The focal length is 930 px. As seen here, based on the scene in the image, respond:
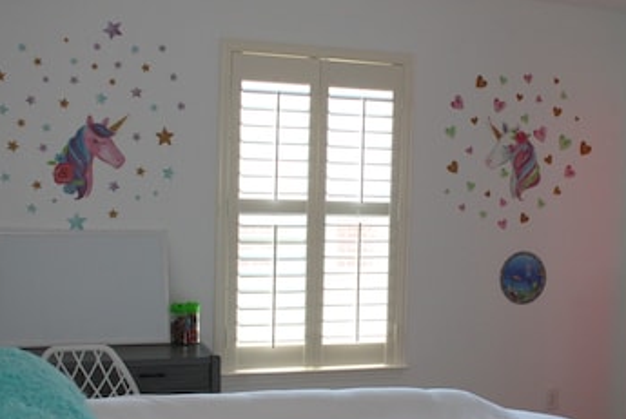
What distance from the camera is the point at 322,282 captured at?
4441 millimetres

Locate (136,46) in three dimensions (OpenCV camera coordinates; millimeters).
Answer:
(-764, -711, 4203)

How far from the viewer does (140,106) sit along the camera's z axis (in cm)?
421

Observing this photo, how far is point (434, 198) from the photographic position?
4584 millimetres

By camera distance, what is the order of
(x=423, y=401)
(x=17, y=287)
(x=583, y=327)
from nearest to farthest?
(x=423, y=401), (x=17, y=287), (x=583, y=327)

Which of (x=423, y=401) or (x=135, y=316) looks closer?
(x=423, y=401)

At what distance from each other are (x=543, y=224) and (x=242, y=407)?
259 cm

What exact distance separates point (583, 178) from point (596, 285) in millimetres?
578

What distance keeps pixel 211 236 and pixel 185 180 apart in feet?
0.91

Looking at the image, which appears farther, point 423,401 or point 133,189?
point 133,189

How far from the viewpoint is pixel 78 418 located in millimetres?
2090

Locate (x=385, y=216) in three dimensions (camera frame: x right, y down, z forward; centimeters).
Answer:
(35, 4, 453)

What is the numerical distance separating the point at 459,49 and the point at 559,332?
1.56 m

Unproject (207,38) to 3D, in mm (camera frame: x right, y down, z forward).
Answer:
(-467, -762, 4283)

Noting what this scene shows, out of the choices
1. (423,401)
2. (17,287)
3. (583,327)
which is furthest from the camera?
(583,327)

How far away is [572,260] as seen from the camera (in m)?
4.83

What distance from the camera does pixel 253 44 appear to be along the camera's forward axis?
4.32 meters

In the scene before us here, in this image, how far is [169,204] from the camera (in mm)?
4252

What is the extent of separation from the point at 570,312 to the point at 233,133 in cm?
201

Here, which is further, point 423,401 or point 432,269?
point 432,269

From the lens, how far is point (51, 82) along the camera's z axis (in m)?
4.11

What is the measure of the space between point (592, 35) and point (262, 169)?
190 centimetres

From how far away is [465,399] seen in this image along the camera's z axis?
9.17ft
